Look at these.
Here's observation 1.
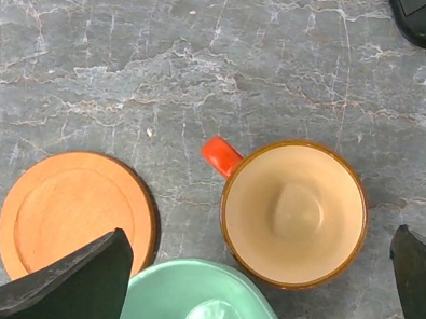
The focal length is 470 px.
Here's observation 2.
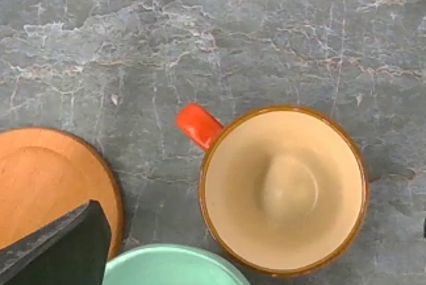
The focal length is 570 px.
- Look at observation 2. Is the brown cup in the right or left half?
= right
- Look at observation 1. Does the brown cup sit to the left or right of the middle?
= right
